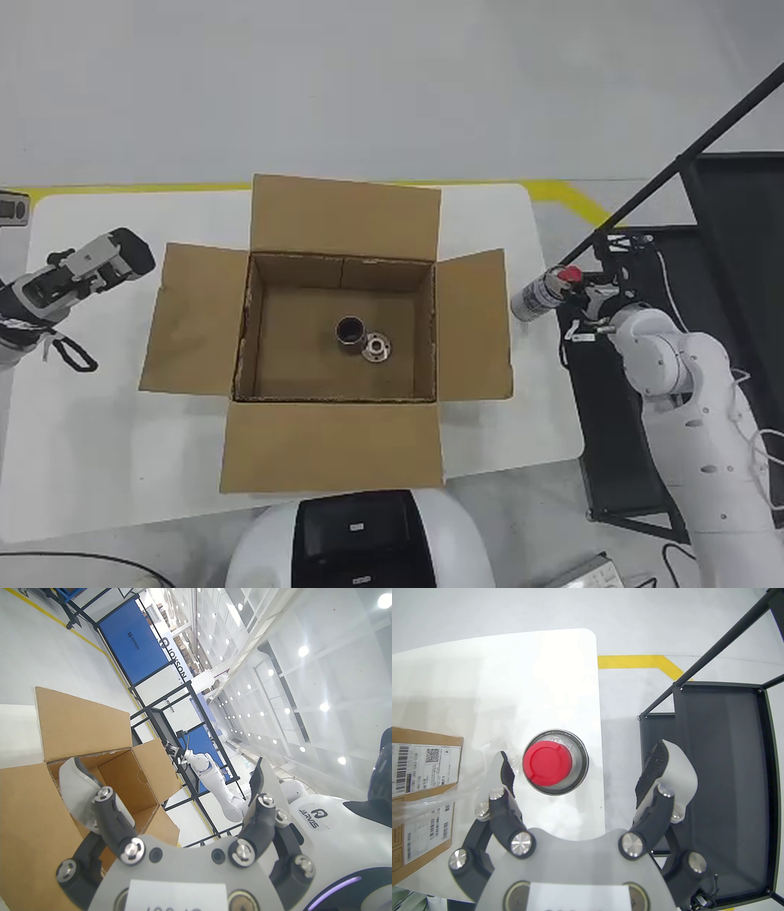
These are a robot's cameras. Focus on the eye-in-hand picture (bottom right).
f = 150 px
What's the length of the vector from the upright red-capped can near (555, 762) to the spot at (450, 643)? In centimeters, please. The vector from the upright red-capped can near (555, 762) to the spot at (450, 643) has a length of 46.5 cm.
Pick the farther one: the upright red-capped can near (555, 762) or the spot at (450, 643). Between the upright red-capped can near (555, 762) and the spot at (450, 643), the object deeper in the scene is the spot at (450, 643).
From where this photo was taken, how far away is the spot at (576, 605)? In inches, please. From the viewpoint of this photo, the spot at (576, 605) is 42.1 in away.
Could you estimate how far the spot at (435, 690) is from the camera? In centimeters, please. The spot at (435, 690) lies at roughly 32.1 cm from the camera.
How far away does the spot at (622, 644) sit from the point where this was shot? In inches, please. The z-distance from the camera to the spot at (622, 644) is 40.4 in.
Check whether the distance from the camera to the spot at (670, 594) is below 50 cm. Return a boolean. false
